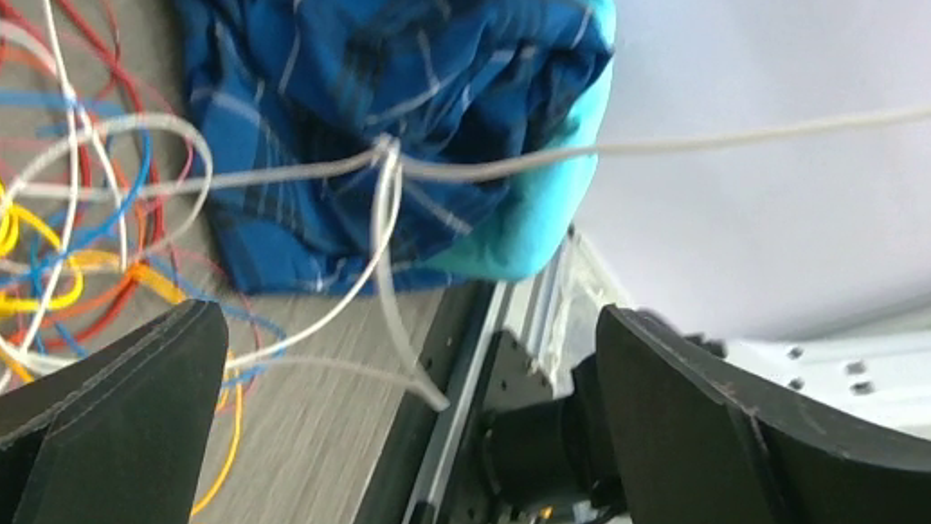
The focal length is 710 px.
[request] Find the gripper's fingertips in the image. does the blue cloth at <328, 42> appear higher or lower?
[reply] The blue cloth at <328, 42> is higher in the image.
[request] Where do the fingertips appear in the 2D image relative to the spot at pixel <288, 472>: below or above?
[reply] The fingertips appear above the spot at pixel <288, 472> in the 2D image.
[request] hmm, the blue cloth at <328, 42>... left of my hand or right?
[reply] With the gripper as reference, the blue cloth at <328, 42> sits to the left.
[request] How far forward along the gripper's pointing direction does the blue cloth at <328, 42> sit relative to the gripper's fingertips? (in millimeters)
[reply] The approach-axis offset between the TCP and the blue cloth at <328, 42> is 229 millimeters.
